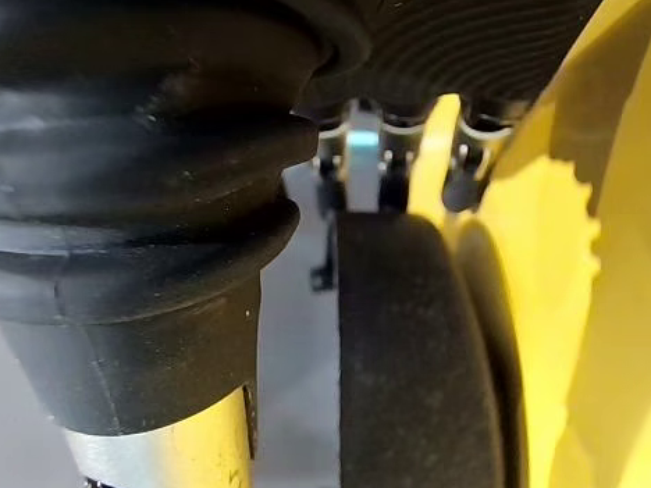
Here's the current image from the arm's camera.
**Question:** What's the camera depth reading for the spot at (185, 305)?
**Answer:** 6.3 cm.

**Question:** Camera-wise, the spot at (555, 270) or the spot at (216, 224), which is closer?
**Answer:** The spot at (216, 224).

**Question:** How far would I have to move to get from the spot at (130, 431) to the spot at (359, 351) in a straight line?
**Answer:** 6.5 cm.

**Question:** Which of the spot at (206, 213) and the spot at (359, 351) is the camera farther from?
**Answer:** The spot at (359, 351).

